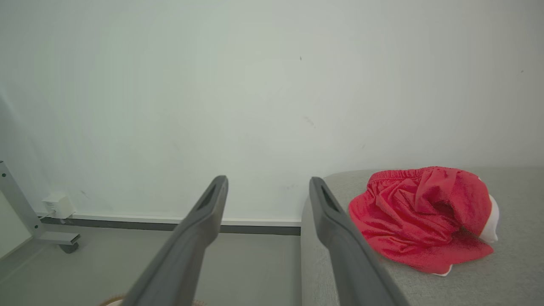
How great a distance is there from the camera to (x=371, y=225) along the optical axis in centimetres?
30.0

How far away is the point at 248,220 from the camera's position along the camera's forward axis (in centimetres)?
78.1

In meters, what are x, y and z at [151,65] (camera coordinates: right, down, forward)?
(-0.333, -0.297, 0.576)

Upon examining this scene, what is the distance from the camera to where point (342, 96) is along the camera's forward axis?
0.552m

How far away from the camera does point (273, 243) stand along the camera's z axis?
76.1 cm

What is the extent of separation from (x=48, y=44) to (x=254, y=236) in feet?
2.985

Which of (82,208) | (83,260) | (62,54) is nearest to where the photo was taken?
(62,54)

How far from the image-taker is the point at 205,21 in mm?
513

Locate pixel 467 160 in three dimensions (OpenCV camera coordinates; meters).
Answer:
(0.581, -0.026, 0.576)

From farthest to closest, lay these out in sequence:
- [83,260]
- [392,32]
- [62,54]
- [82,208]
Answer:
[82,208] > [83,260] > [62,54] > [392,32]

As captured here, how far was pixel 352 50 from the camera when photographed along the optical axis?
0.500 m

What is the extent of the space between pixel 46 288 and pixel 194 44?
0.918 meters

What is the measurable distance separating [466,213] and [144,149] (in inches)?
32.07

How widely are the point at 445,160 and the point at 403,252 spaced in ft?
1.679

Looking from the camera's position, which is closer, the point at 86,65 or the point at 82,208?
the point at 86,65

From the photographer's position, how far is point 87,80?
0.617 m

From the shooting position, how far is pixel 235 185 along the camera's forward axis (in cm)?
72.3

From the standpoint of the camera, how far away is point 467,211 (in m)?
0.222

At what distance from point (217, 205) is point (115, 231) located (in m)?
1.041

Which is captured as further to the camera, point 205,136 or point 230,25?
point 205,136

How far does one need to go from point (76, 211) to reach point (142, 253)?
413 millimetres

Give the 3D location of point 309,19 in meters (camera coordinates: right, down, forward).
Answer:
(0.097, -0.361, 0.484)

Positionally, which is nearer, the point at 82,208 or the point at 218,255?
the point at 218,255
